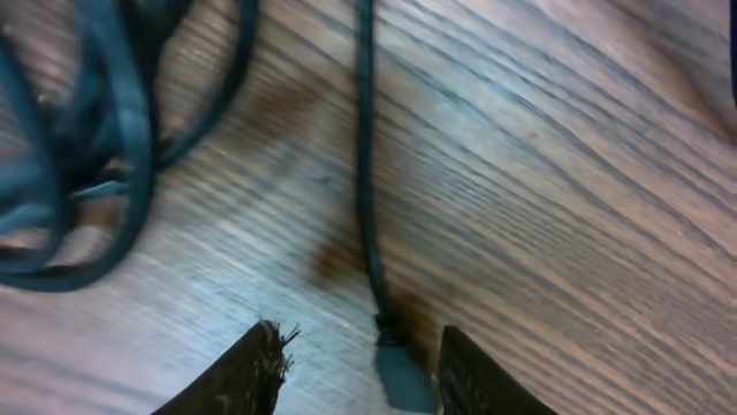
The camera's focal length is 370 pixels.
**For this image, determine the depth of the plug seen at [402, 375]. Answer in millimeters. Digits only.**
119

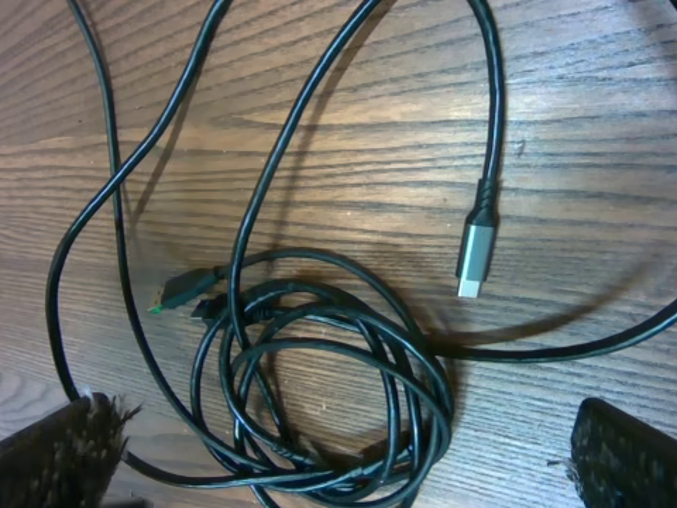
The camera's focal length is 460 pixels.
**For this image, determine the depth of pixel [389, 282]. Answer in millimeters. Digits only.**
184

